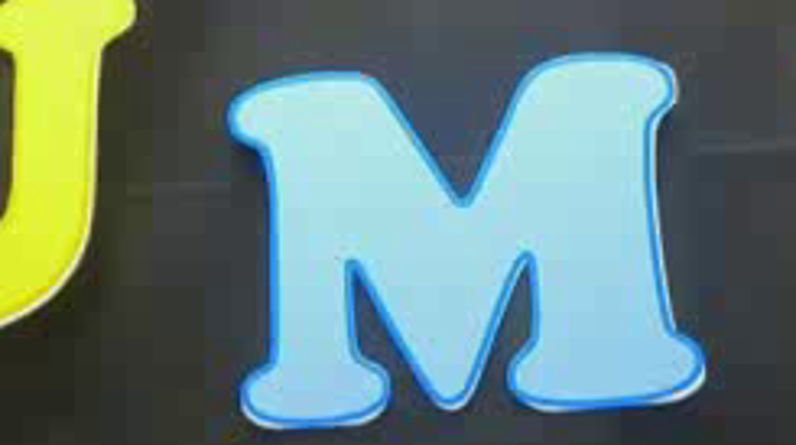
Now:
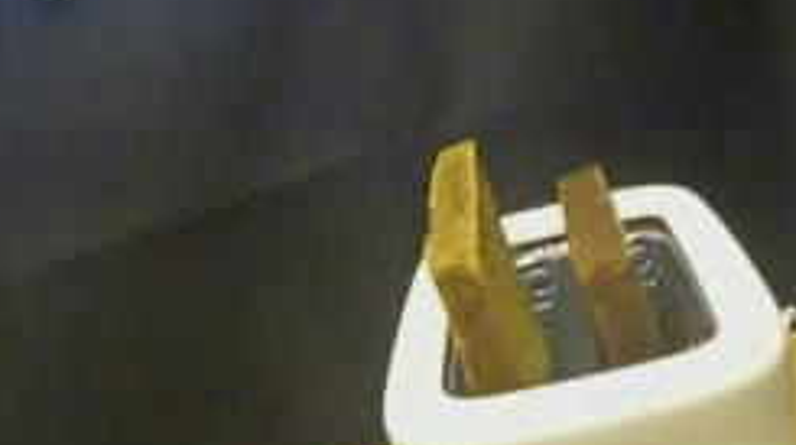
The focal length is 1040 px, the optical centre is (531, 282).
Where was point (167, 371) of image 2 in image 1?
out of view
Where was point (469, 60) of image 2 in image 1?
out of view
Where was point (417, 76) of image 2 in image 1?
out of view
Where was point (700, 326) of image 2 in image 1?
out of view
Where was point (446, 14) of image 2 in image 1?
out of view
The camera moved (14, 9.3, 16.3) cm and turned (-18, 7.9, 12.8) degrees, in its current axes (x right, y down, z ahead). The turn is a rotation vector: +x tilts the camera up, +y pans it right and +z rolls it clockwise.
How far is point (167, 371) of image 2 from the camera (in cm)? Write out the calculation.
Same point in image 1: out of view, so can't triangulate
Depth ≈ 67.4 cm
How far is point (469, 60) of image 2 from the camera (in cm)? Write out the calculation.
Same point in image 1: out of view, so can't triangulate
Depth ≈ 68.4 cm
